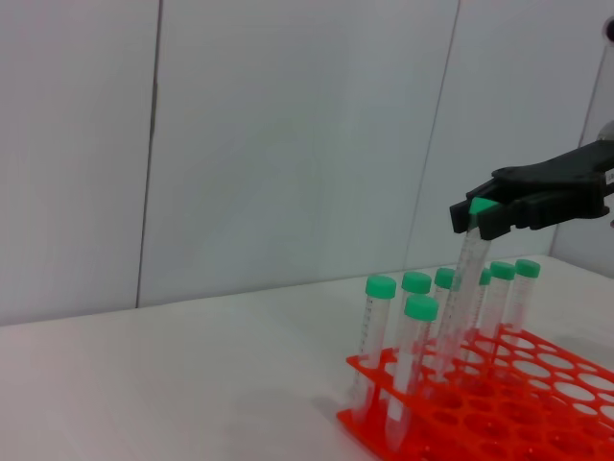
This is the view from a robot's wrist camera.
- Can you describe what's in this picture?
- A black gripper holds a capped clear tube above a red rack with more tubes in it, on a white table in front of a pale panelled wall.
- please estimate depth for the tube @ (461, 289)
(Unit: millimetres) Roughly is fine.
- 405 millimetres.
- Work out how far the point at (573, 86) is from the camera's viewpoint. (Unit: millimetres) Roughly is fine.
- 920 millimetres.
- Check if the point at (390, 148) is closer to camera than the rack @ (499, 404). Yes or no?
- No.
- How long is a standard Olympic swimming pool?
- 50 metres
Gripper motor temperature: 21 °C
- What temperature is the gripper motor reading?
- The gripper motor is reading 21 °C.
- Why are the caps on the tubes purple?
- They aren't purple; they're green.
